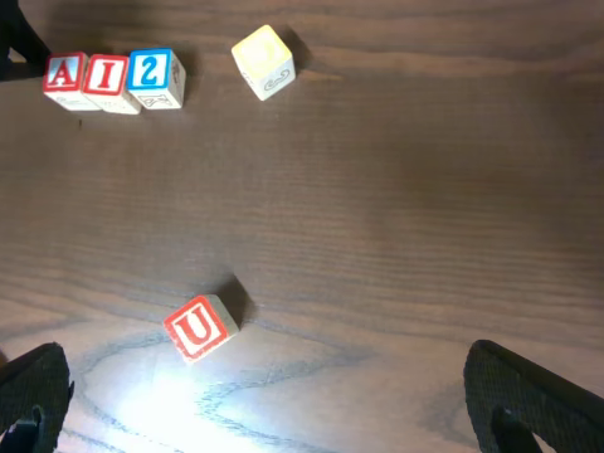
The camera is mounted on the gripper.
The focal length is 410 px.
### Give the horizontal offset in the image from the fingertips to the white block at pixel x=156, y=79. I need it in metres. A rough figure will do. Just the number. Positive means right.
-0.07

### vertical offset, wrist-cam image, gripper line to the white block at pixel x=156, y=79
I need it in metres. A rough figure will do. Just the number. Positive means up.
+0.05

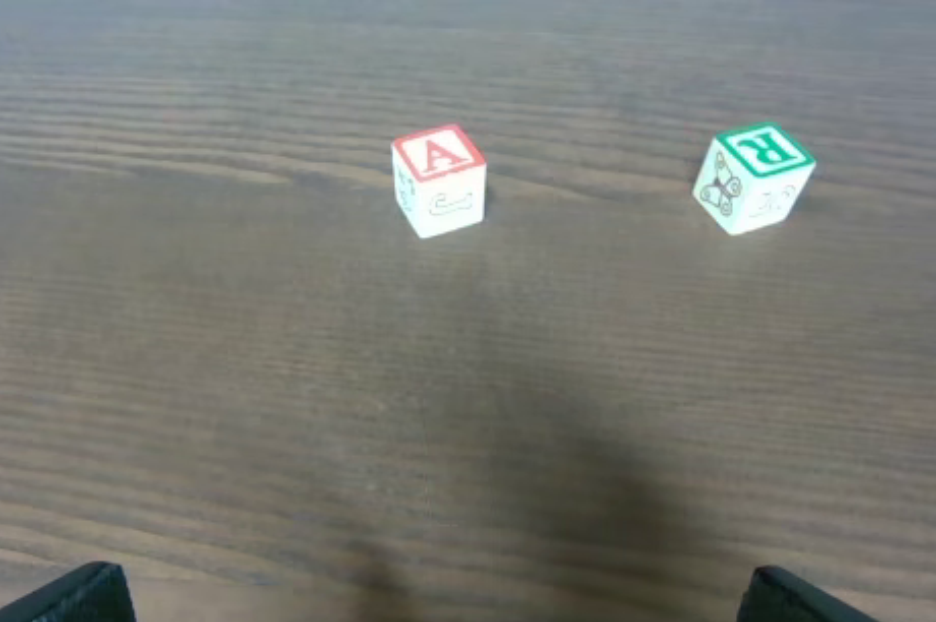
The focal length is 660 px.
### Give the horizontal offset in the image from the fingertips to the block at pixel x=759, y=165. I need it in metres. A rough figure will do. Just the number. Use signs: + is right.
+0.13

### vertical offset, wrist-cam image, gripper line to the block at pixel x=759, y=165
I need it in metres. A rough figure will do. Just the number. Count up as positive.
+0.03

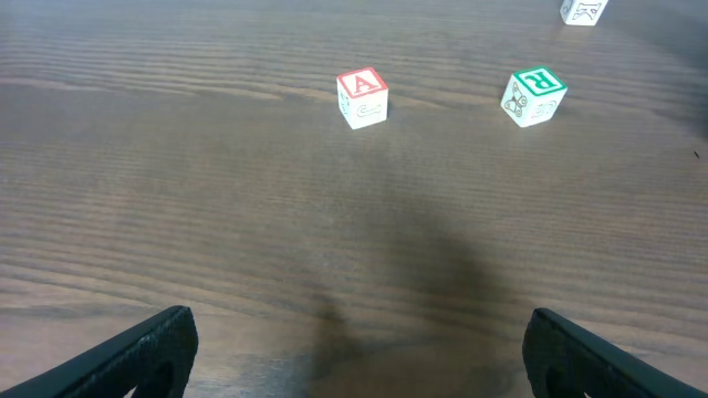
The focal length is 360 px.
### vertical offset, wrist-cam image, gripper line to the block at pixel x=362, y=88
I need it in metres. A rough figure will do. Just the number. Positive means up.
+0.03

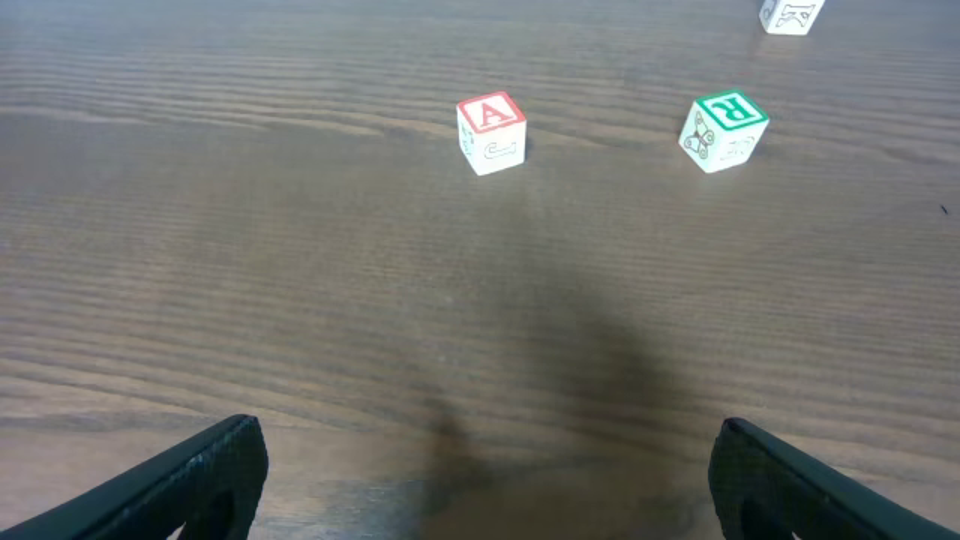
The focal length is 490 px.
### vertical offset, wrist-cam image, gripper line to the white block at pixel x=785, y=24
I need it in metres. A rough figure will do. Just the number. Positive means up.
+0.08

